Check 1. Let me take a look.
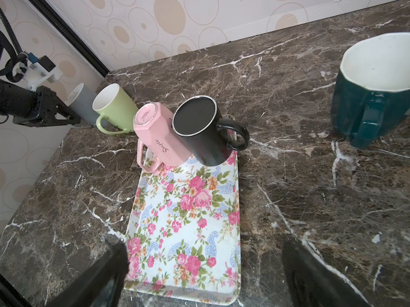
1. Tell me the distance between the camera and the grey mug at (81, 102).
~43.1 cm
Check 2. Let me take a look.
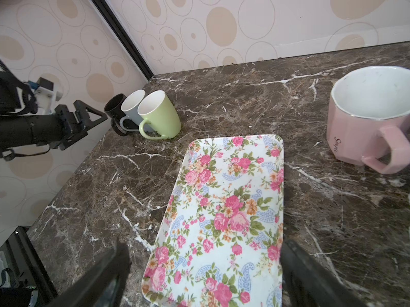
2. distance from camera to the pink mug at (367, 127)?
~19.2 cm
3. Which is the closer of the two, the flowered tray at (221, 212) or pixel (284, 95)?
the flowered tray at (221, 212)
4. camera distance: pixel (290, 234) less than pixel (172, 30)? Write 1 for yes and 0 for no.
1
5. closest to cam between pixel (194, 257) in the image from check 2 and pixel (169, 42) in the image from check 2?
pixel (194, 257) in the image from check 2
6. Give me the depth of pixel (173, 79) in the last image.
~69.2 cm
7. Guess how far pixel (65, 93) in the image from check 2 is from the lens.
~61.3 cm
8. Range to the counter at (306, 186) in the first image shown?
~25.5 cm
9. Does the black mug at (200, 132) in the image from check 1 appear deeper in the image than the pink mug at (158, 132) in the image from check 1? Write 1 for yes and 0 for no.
0
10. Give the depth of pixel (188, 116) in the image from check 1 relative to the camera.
~28.0 cm
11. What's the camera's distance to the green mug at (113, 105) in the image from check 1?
~40.4 cm
